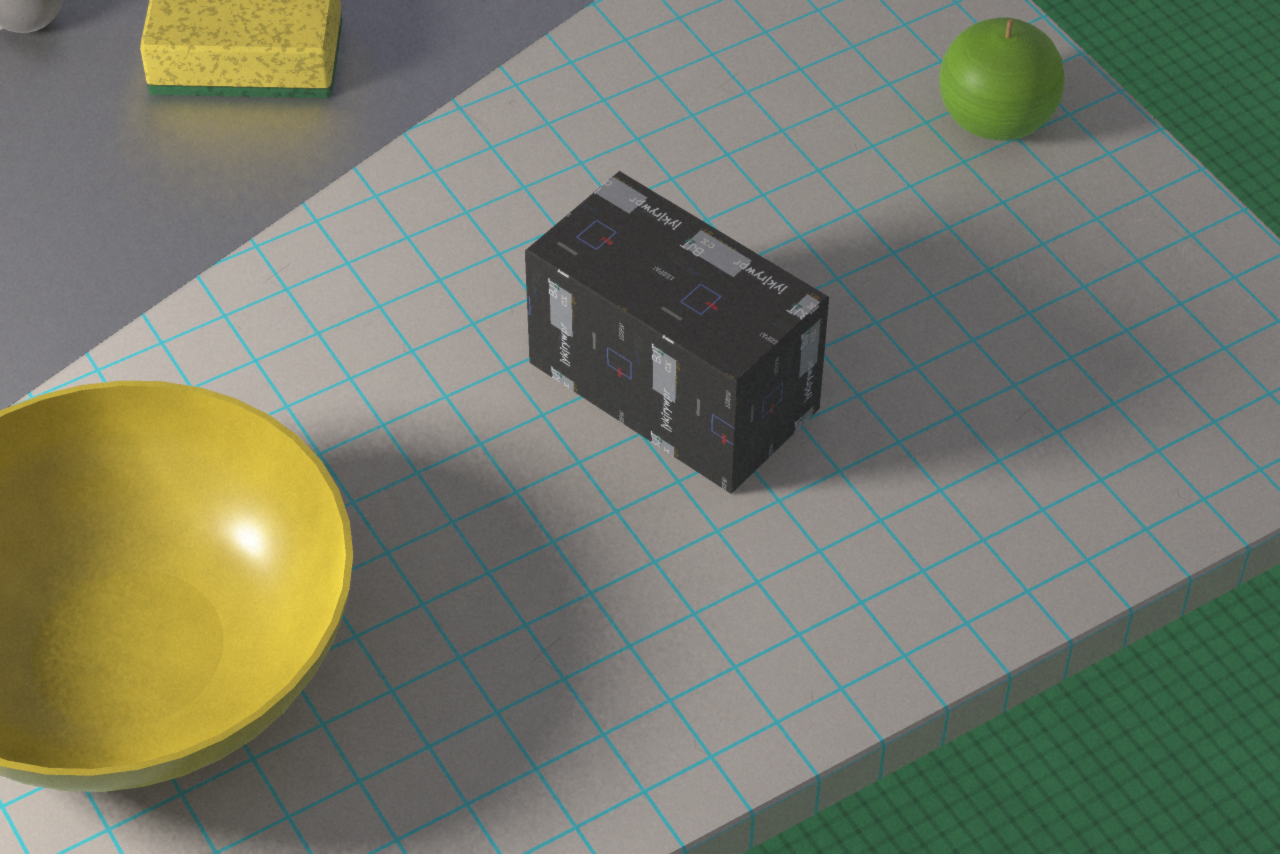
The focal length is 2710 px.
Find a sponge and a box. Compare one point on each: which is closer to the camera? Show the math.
Sponge: at (241, 47), depth ≈ 133.6 cm
Box: at (675, 330), depth ≈ 116.1 cm
Comparison: 116.1 < 133.6
Closer to the camera: box
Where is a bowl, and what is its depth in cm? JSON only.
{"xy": [157, 581], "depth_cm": 116.6}
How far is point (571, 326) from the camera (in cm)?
120.5
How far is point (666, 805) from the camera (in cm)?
110.1
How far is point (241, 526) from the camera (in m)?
1.169
